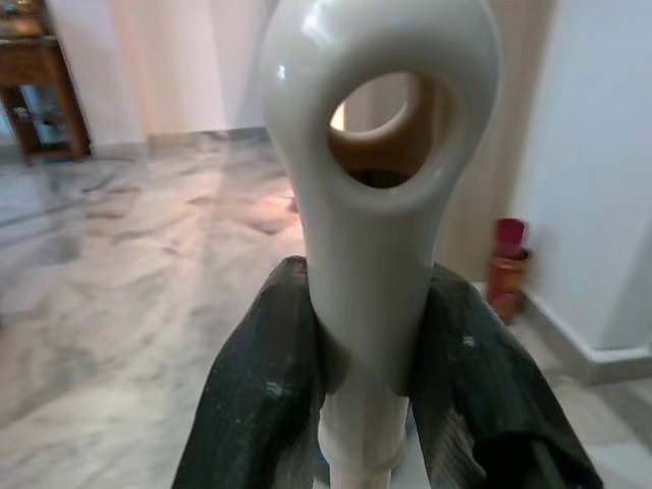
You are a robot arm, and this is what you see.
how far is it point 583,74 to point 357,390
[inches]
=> 42.1 in or so.
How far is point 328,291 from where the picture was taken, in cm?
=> Somewhere near 6.7 cm.
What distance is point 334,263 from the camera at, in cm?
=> 6.4 cm, roughly.
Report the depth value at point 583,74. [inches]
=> Roughly 35.6 in from the viewpoint.
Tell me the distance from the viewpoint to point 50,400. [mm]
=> Approximately 1002 mm.
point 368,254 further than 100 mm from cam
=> nope
